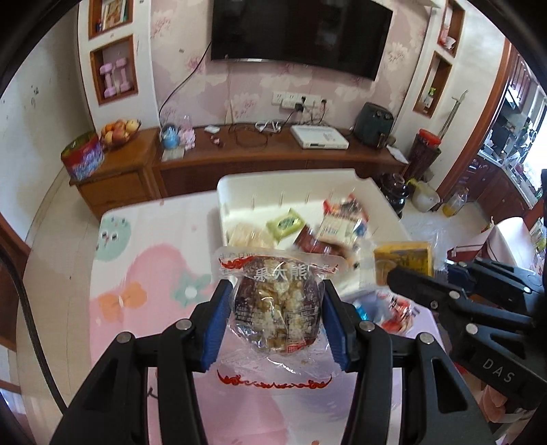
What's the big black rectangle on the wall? It's a flat-screen TV.
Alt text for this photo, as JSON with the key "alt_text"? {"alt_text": "Black gripper fingers hold a clear snack packet in front of an open white box of packets on a pink tablecloth, with a wooden cabinet behind."}
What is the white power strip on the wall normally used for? It's used to plug in electrical devices and supply them with power.
What is the Euclidean distance between the spot at pixel (x=369, y=182) and the white bin @ (x=239, y=186)? 273 mm.
Depth to the fruit bowl @ (x=119, y=131), please. 794 mm.
